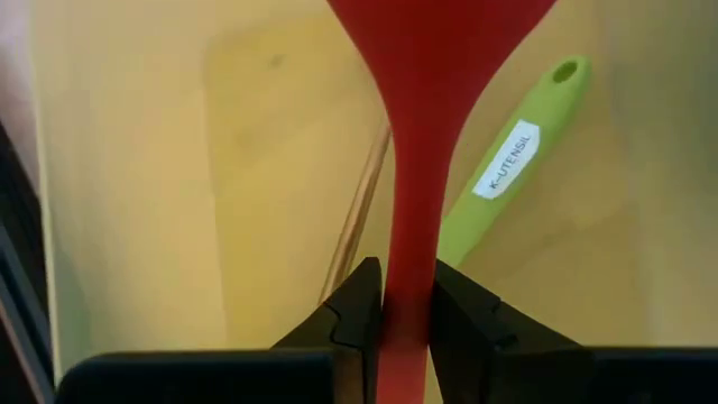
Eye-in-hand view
In this photo, of pixel (445, 137) and pixel (282, 108), the more distant one is pixel (282, 108).
Depth-wise, of the green utensil @ (511, 157) and the red spoon @ (432, 67), the nearer is the red spoon.
The image puts the thin wooden stick-like handle @ (358, 219) at a depth of 0.148 meters.
The vector from the thin wooden stick-like handle @ (358, 219) to the green utensil @ (511, 157) has a length of 0.062 meters.
Between pixel (298, 36) and pixel (673, 115), the one closer to the camera is pixel (673, 115).
